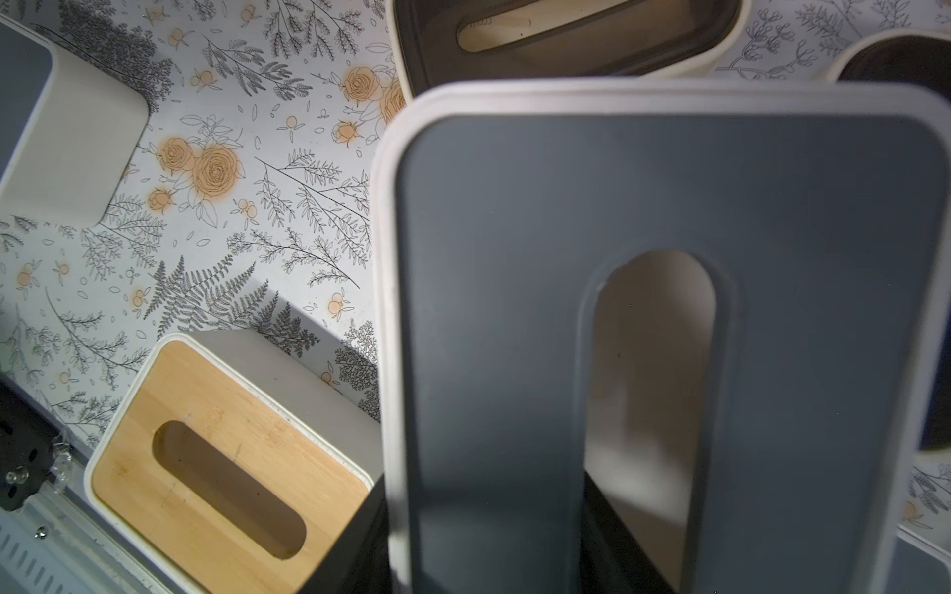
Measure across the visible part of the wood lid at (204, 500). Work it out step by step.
Actual size ≈ 11.1 cm
Edge pixels: (163, 553), (275, 411)
Size in pixels = √((275 − 163)² + (553 − 411)²) = 181 px
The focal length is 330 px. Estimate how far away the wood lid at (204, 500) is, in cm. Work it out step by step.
Depth = focal length × actual size ÷ size in pixels = 330 × 11.1 ÷ 181 = 20.2 cm
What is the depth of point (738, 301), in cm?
6.9
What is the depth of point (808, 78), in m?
0.236
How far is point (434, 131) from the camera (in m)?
0.063
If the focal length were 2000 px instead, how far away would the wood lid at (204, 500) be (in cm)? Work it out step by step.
Depth = focal length × actual size ÷ size in pixels = 2000 × 11.1 ÷ 181 = 122.7 cm
